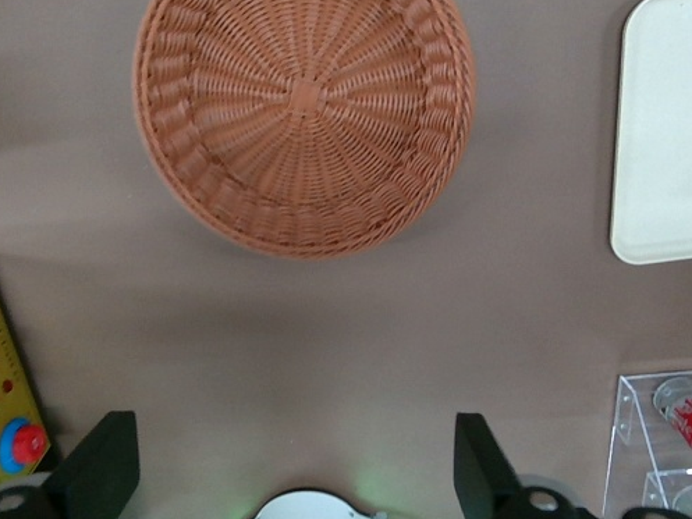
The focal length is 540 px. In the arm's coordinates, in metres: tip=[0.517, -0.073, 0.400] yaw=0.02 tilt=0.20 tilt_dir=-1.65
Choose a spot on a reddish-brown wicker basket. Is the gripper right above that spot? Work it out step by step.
Reddish-brown wicker basket: at (304, 60)
Where the gripper would land: (332, 160)
Offset right in the picture ≈ -0.024 m
Offset up in the picture ≈ 0.093 m
Picture right, in the arm's axes = (cos(yaw), sin(yaw)) = (cos(0.02), sin(0.02)) = (1.000, 0.020)
Picture up, in the arm's axes = (-sin(yaw), cos(yaw)) = (-0.020, 1.000)
Move = offset right · picture right + offset up · picture up = -0.024 · (1.000, 0.020) + 0.093 · (-0.020, 1.000) = (-0.026, 0.093) m
Goal = tip + move = (0.517, -0.073) + (-0.026, 0.093) = (0.491, 0.020) m
Length of the move = √((-0.026)² + 0.093²) = 0.097 m
Lined up (within 0.02 m)? 0.097 ≥ 0.02, so no
